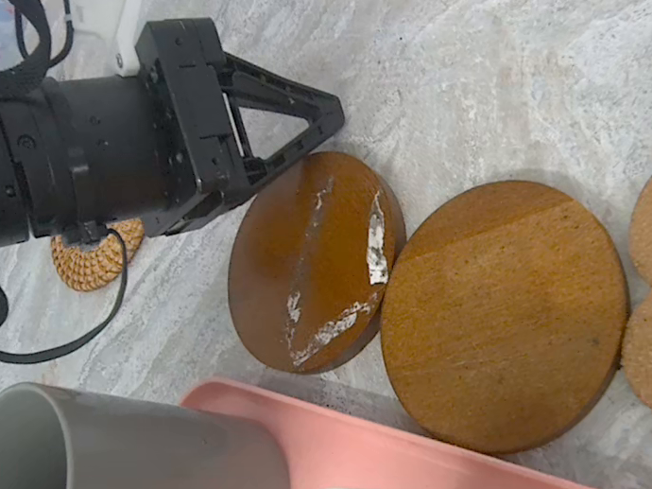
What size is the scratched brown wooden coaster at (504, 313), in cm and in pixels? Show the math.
Real span ≈ 10.8 cm
Edge pixels: (468, 448), (541, 184)
Apparent span = √((541 − 468)² + (448 − 184)²) = 274 px
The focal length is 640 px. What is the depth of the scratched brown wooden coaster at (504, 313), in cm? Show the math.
Distance = focal length × real span / apparent span = 640 × 10.8 / 274 = 25.2 cm
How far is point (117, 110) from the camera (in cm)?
26.0
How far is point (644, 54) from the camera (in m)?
0.268
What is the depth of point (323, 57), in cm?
36.7
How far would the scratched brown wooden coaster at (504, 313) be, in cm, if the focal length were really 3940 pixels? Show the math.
Distance = focal length × real span / apparent span = 3940 × 10.8 / 274 = 155.3 cm
